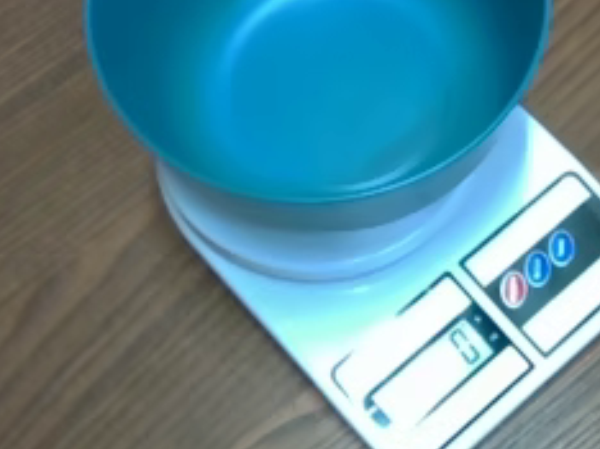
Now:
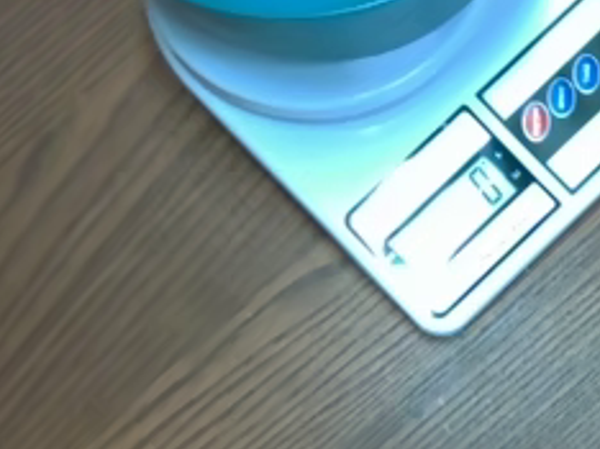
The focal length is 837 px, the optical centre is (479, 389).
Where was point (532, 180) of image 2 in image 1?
[507, 343]
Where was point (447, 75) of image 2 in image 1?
[433, 245]
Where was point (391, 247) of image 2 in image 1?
[372, 400]
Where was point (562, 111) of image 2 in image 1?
[538, 281]
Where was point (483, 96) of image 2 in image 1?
[465, 264]
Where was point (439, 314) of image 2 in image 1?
out of view
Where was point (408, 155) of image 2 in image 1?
[395, 313]
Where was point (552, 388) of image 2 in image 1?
out of view
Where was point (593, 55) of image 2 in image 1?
[567, 231]
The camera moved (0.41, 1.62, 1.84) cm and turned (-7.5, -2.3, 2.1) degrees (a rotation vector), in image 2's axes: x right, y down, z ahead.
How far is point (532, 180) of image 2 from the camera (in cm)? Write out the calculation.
Match in image 1: (507, 343)
Lens distortion: small
With the camera's turn undone = (507, 343) rotated by (7.5, 2.3, -2.1) degrees = (538, 230)
Shift in y = 230 - 180 = 50 px
Pixels from centre = 230 - 389 = -159 px
Depth = (focal length * move down - pixels from centre * move ahead) / shift = (837 * 1.62 - (-159) * 1.84) / 50 = (1355.94 - (-292.56)) / 50 = 1648.5 / 50 = 33.0 cm
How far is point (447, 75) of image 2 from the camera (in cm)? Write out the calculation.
Match in image 1: (433, 245)
Lens distortion: small
With the camera's turn undone = (433, 245) rotated by (7.5, 2.3, -2.1) degrees = (458, 130)
Shift in y = 130 - 75 = 55 px
Pixels from centre = 130 - 389 = -259 px
Depth = (focal length * move down - pixels from centre * move ahead) / shift = (837 * 1.62 - (-259) * 1.84) / 55 = (1355.94 - (-476.56)) / 55 = 1832.5 / 55 = 33.3 cm
